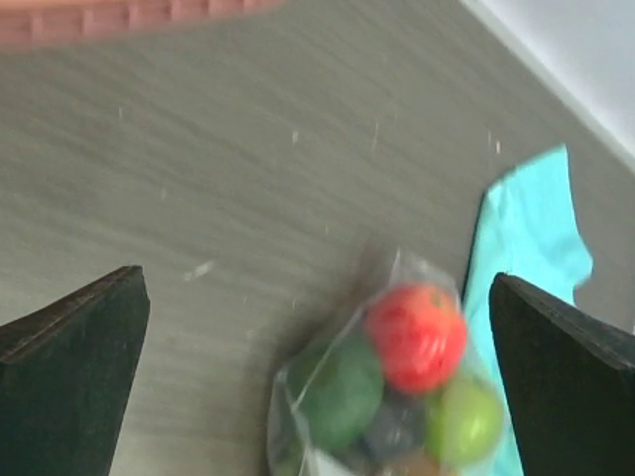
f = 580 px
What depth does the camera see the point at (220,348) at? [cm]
Maybe 40.2 centimetres.
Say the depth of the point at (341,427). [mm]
About 394 millimetres from the camera.
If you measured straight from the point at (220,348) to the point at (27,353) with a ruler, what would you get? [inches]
roughly 12.5 inches
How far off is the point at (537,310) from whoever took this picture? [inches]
Looks like 4.6 inches.
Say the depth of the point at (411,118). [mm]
About 517 millimetres.
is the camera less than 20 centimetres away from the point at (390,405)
no
